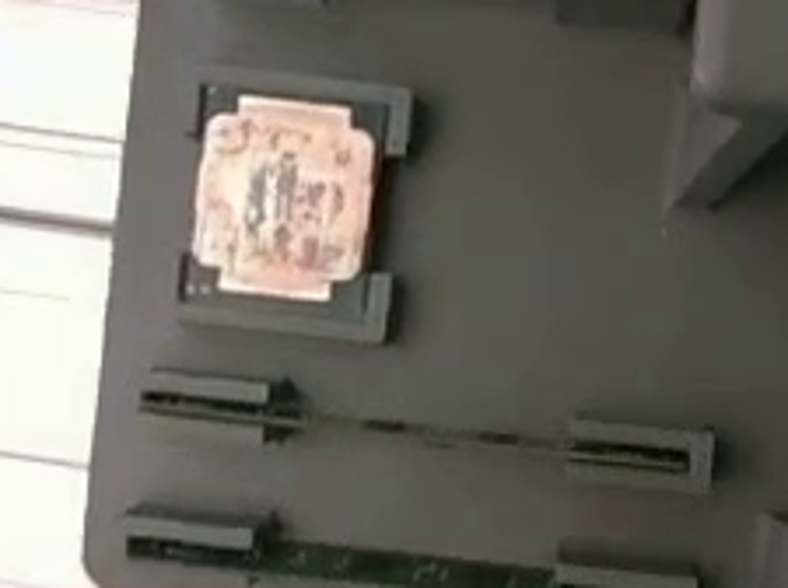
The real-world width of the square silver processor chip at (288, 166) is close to 4.3 centimeters.
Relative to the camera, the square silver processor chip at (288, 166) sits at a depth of 34.6 centimeters.
